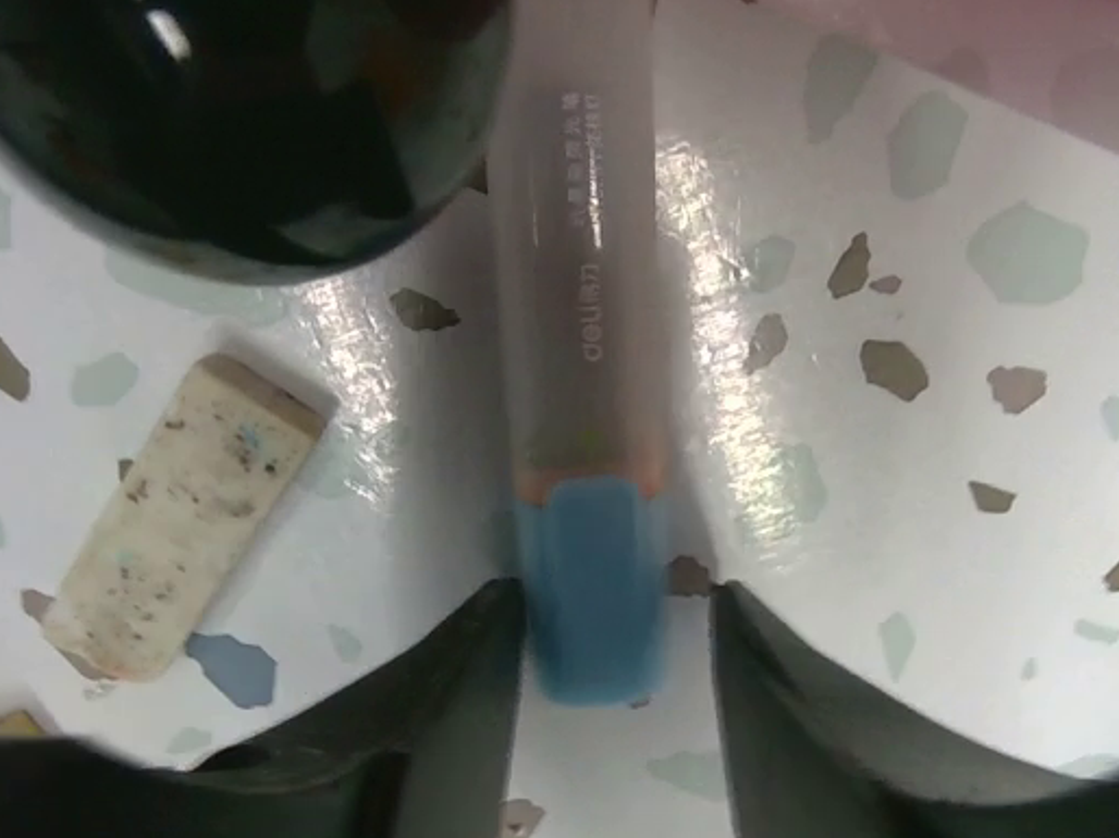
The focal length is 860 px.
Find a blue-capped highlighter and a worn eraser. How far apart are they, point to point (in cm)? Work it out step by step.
Blue-capped highlighter: at (586, 288), depth ≈ 12.1 cm
Worn eraser: at (179, 516), depth ≈ 13.1 cm
Gap in the image plane ≈ 7.1 cm
Depth gap = 13.1 - 12.1 = 1.0 cm
Total distance = √(gap in the image plane² + depth gap²) = √(7.1² + 1.0²) = 7.2 cm
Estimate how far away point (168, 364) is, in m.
0.132
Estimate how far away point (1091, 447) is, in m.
0.153
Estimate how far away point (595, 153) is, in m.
0.114
